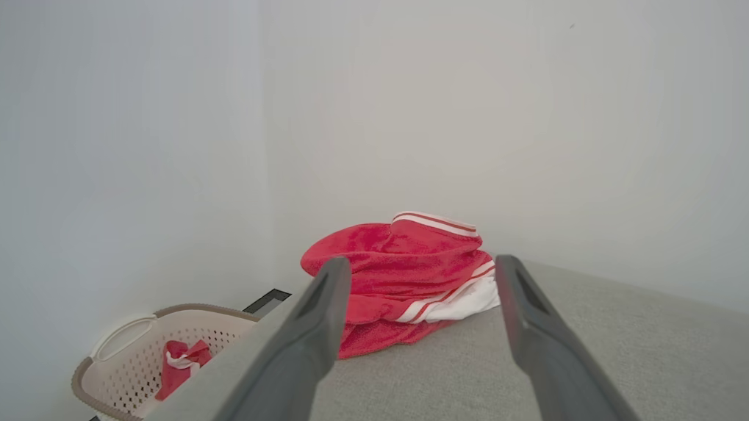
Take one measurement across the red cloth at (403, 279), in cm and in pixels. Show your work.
Real size ≈ 12.7 cm
Edge pixels: (380, 223), (426, 335)
Size in pixels = √((426 − 380)² + (335 − 223)²) = 121 px
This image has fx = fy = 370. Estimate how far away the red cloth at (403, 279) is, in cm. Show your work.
Distance from the camera = focal length × real size / size in pixels = 370 × 12.7 / 121 = 38.8 cm
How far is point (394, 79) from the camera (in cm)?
67.8
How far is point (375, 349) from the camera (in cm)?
33.7
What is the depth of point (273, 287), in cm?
100.4
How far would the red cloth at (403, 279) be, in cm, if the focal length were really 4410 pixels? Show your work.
Distance from the camera = focal length × real size / size in pixels = 4410 × 12.7 / 121 = 462.9 cm
